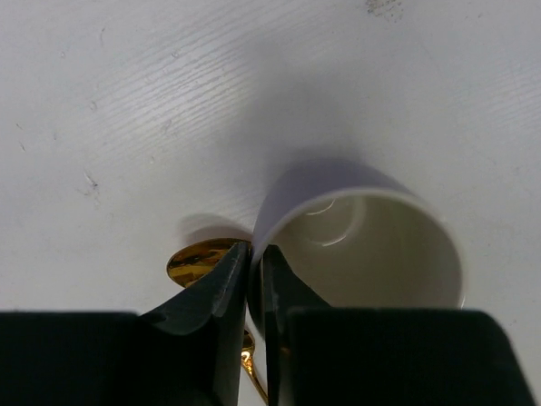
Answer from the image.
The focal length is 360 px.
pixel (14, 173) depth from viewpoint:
21.1 cm.
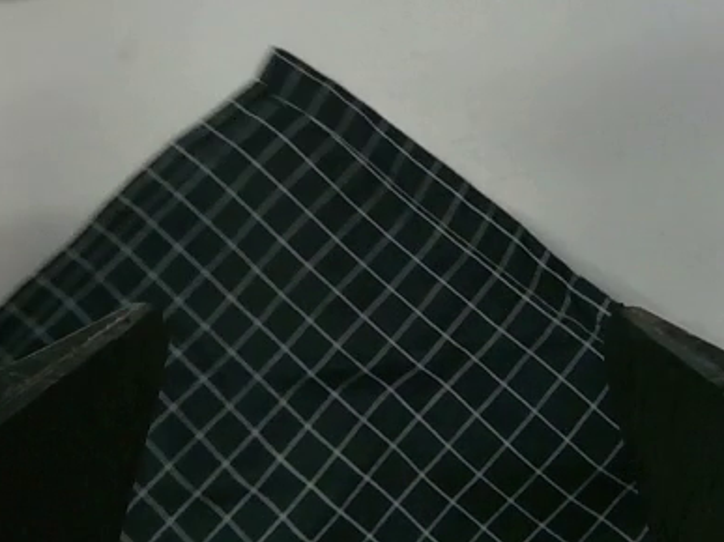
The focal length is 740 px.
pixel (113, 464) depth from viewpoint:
12.6 cm.
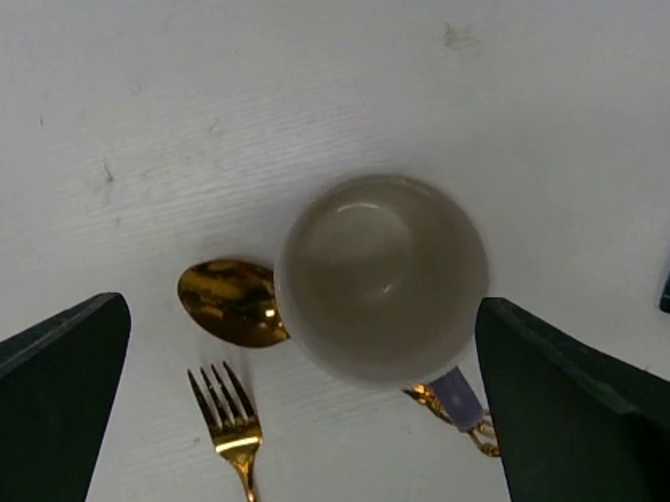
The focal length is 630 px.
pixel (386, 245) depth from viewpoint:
30.5 cm.
